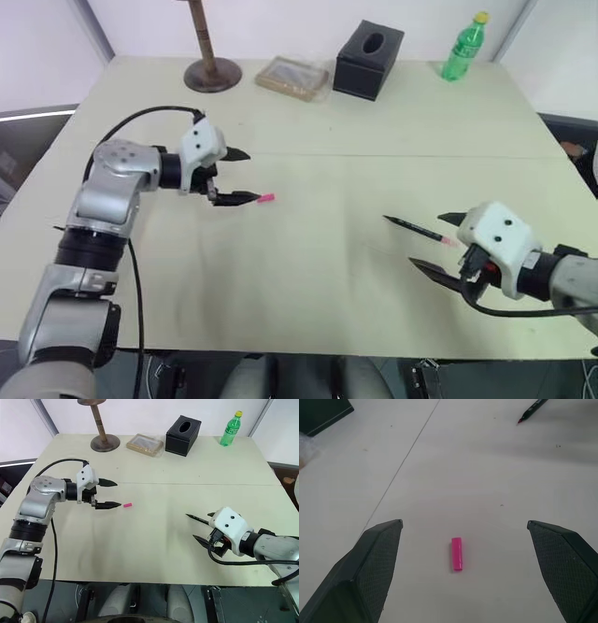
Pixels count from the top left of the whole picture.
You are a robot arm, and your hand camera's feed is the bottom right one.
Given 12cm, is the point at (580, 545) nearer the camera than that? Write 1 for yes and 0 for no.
1
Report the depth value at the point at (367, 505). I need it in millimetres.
Approx. 256mm
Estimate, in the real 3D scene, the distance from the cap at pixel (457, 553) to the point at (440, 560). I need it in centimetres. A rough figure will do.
Approx. 2cm
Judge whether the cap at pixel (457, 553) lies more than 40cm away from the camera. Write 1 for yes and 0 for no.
0
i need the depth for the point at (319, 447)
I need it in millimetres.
Approx. 366mm
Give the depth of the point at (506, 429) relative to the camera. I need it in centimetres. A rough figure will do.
Approx. 27cm
